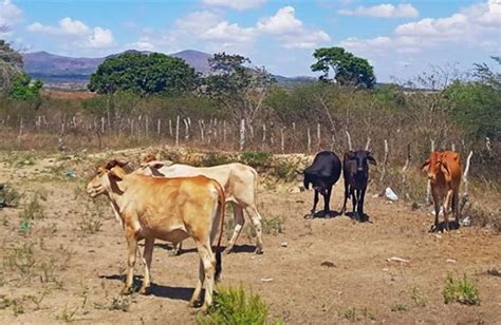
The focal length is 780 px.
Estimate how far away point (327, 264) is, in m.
11.84
